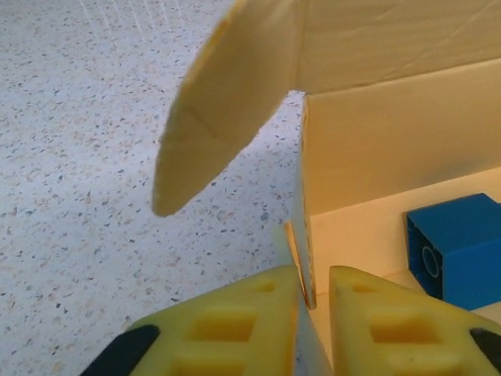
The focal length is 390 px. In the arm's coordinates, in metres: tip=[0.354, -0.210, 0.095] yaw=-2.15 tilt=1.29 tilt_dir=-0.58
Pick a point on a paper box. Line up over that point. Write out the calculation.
Paper box: at (453, 38)
Spot straight below the gripper: below the picture
Gap right in the picture ~ 0.029 m
Gap up in the picture ~ 0.029 m
Picture right, in the arm's axes = (cos(yaw), sin(yaw)) = (cos(-2.15), sin(-2.15)) = (-0.547, -0.837)
Picture up, in the arm's axes = (-sin(yaw), cos(yaw)) = (0.837, -0.547)
Move = gap right * picture right + gap up * picture up = 0.029 * (-0.547, -0.837) + 0.029 * (0.837, -0.547) = (0.008, -0.040) m
Target = tip + move = (0.354, -0.210) + (0.008, -0.040) = (0.362, -0.250) m
Length of the move = sqrt(0.008**2 + (-0.040)**2) = 0.041 m
Lined up before the move (within 0.02 m)? 0.041 >= 0.02, so no
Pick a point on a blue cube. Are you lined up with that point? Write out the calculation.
Blue cube: at (471, 248)
Spot straight below the gripper: below the picture
Gap right in the picture ~ 0.059 m
Gap up in the picture ~ 0.036 m
Picture right, in the arm's axes = (cos(yaw), sin(yaw)) = (cos(-2.15), sin(-2.15)) = (-0.547, -0.837)
Picture up, in the arm's axes = (-sin(yaw), cos(yaw)) = (0.837, -0.547)
Move = gap right * picture right + gap up * picture up = 0.059 * (-0.547, -0.837) + 0.036 * (0.837, -0.547) = (-0.002, -0.069) m
Target = tip + move = (0.354, -0.210) + (-0.002, -0.069) = (0.352, -0.279) m
Length of the move = sqrt((-0.002)**2 + (-0.069)**2) = 0.069 m
Lined up (within 0.02 m)? 0.069 >= 0.02, so no
